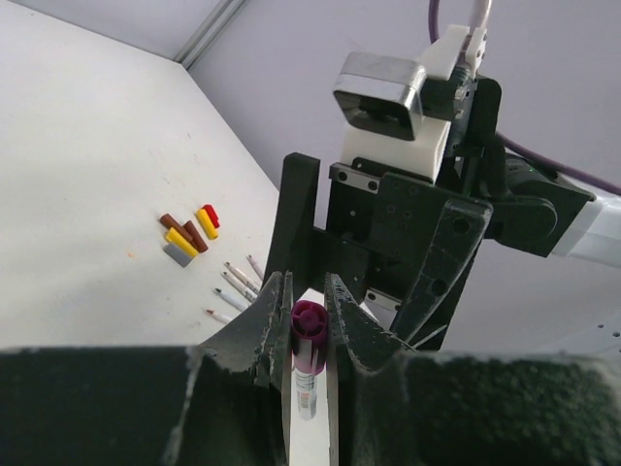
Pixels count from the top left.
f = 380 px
Point column 583, row 295 sits deeper in the scene than point column 162, row 168, by 13.9 centimetres.
The estimated distance from point column 278, row 99 to point column 148, row 190 is 40.5 centimetres.
In this photo, of point column 278, row 99 and point column 483, row 136, the one closer to the camera is point column 483, row 136.
As far as I can tell, point column 532, row 335 is 68.0 centimetres from the camera.
In the real scene, point column 162, row 168 and point column 483, row 136 are separated by 39.8 centimetres, point to point.
Looking through the camera, point column 148, row 190 is about 45.2 centimetres away.
